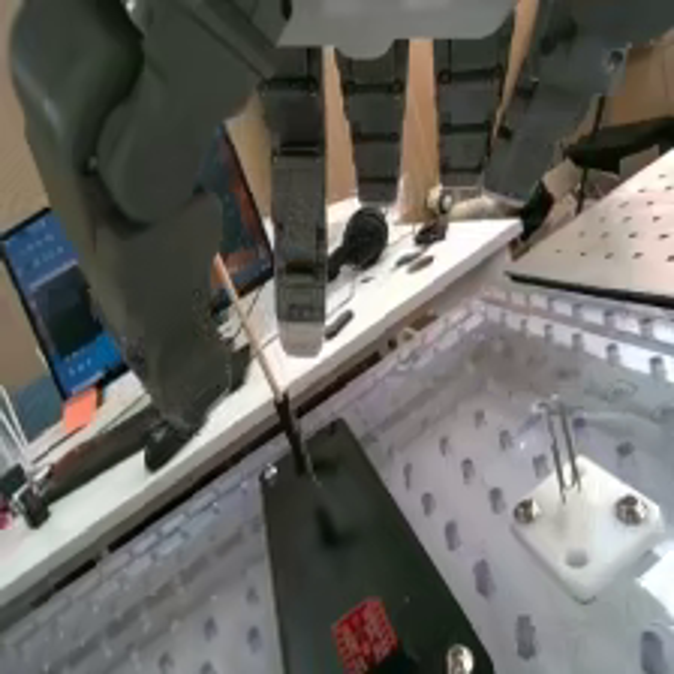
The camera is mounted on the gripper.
At which pixel can you see any rod, and how far away, in metres? -> <251, 338>, 0.262 m
How much distance separates the camera from the white block in metres? Leave out the unit. -> 0.149
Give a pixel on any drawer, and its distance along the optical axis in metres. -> Drawer not found
Is distance camera to the point at <166, 591> smaller than 0.4 m? True or false? -> True
